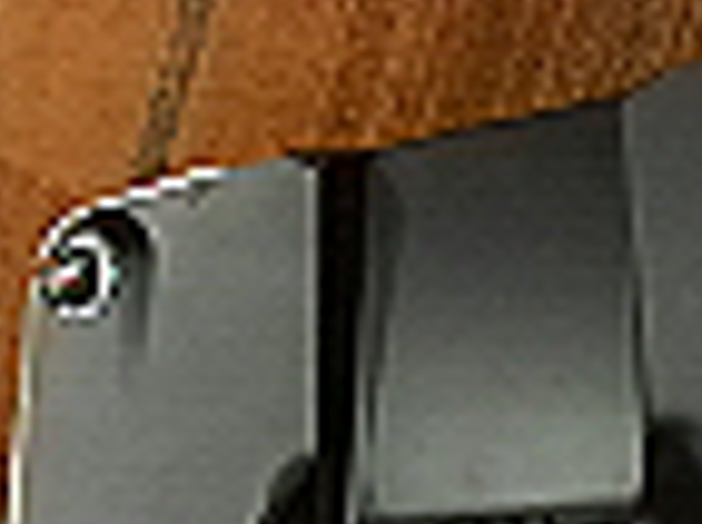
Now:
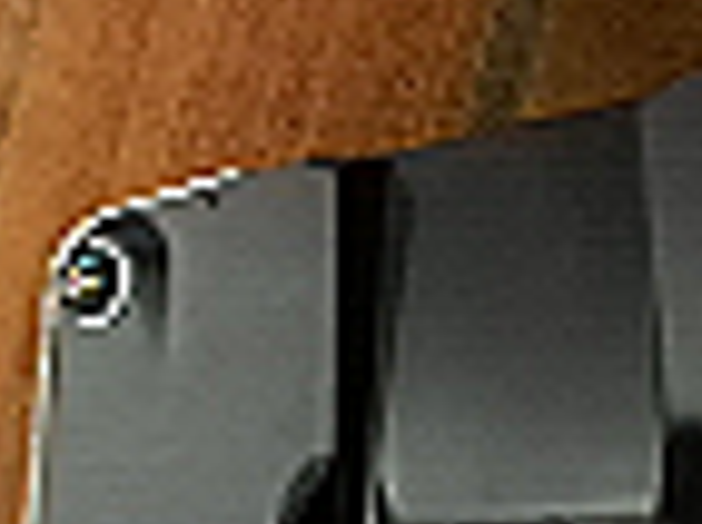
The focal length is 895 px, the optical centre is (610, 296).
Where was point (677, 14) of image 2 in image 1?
[659, 9]
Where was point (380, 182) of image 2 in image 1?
[361, 180]
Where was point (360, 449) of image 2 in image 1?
[342, 447]
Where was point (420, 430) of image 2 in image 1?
[403, 424]
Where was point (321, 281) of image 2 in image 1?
[302, 276]
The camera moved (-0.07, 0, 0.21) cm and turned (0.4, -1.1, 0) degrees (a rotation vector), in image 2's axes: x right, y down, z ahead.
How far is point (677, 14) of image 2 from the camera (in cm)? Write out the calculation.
Same point in image 1: (659, 9)
Lens distortion: small
Without the rotation = (659, 9) rotated by (-0.4, 1.1, 0) degrees = (676, 16)
Shift in y = 16 - 14 = 2 px, too small to triangulate
Depth by eye ~ 75.6 cm
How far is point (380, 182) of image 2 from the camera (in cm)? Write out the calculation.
Same point in image 1: (361, 180)
Lens distortion: small
Without the rotation = (361, 180) rotated by (-0.4, 1.1, 0) degrees = (380, 187)
Shift in y = 187 - 182 = 5 px, too small to triangulate
Depth by eye ~ 54.0 cm
